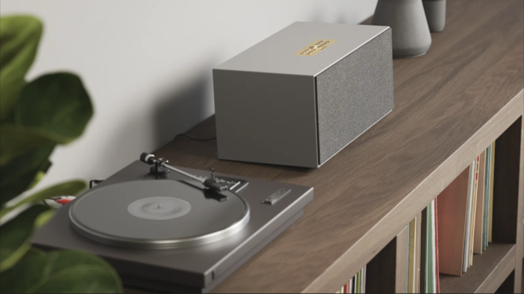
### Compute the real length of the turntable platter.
0.30 metres

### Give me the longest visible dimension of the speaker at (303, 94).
0.38 metres

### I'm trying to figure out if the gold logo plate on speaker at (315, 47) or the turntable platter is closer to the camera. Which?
The turntable platter

